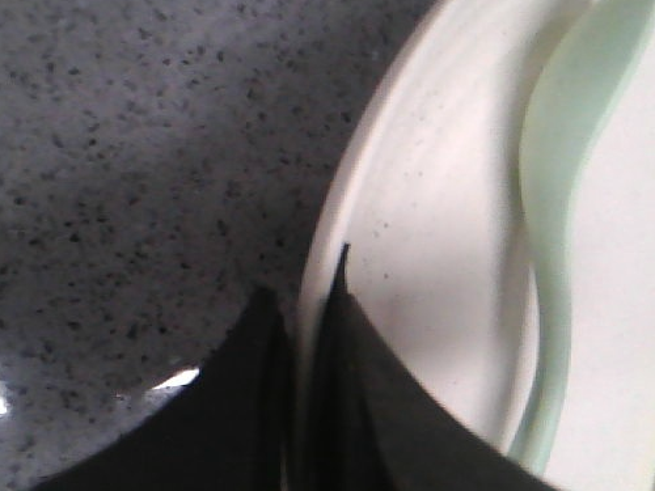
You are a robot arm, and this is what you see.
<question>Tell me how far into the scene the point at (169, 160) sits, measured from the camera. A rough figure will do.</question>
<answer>6 in</answer>
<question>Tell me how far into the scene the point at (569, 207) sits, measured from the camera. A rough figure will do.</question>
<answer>7 in</answer>
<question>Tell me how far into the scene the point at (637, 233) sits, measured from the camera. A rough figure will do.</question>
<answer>8 in</answer>
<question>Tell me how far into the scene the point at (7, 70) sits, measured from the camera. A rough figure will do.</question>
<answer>6 in</answer>
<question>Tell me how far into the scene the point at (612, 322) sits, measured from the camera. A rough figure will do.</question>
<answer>8 in</answer>
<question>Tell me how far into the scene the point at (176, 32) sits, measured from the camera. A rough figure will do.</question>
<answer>6 in</answer>
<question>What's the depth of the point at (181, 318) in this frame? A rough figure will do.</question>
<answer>7 in</answer>
